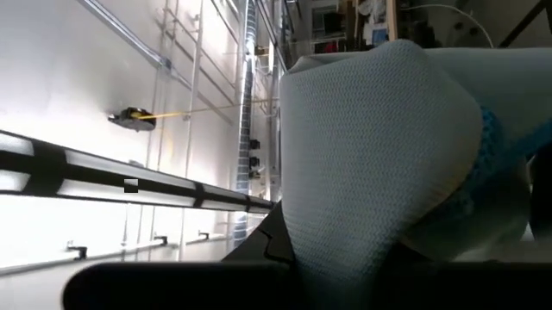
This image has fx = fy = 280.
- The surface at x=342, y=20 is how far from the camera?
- 4.29m
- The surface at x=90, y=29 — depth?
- 2.17m
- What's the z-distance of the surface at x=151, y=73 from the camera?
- 2.84m
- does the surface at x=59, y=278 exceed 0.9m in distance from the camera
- yes
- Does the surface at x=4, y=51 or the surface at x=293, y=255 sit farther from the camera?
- the surface at x=4, y=51
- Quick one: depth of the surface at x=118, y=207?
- 2.46m
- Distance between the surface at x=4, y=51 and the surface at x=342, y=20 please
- 4.01m
